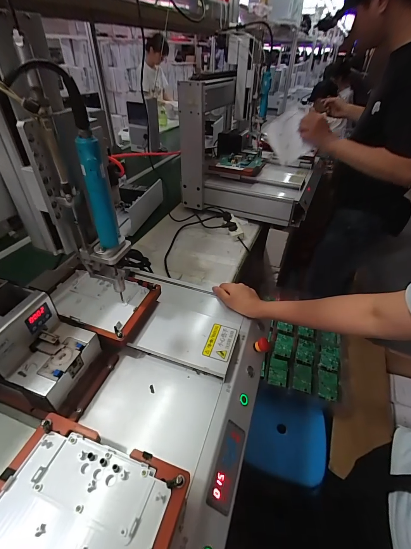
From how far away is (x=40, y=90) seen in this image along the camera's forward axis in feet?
1.031

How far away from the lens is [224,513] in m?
0.382

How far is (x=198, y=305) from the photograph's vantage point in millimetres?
642

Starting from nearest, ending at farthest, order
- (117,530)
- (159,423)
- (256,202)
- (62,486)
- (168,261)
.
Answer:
(117,530) → (62,486) → (159,423) → (168,261) → (256,202)

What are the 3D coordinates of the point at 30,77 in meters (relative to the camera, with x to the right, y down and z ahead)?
(-0.195, -0.221, 0.303)

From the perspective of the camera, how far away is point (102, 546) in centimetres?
28.9

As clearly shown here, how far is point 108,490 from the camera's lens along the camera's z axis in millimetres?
328

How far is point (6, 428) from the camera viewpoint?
403 mm

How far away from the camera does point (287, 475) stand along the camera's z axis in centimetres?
77.6

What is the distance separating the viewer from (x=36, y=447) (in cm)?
35.8

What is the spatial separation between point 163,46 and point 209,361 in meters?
2.553

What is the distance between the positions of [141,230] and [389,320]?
1026 millimetres

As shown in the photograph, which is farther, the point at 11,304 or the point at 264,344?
the point at 264,344

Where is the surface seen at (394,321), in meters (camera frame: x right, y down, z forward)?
(0.299, 0.075, 0.429)

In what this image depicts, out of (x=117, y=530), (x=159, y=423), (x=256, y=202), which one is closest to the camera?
(x=117, y=530)

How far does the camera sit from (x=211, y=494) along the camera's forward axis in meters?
0.385

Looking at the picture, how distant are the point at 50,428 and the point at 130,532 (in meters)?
0.169

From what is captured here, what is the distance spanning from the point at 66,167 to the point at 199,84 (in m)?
0.802

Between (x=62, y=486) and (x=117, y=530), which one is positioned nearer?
(x=117, y=530)

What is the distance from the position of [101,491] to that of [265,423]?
26.01 inches

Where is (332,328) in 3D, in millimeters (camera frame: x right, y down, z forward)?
(236, 100, 503)

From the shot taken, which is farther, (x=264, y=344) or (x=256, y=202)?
(x=256, y=202)

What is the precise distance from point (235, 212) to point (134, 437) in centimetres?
99.1
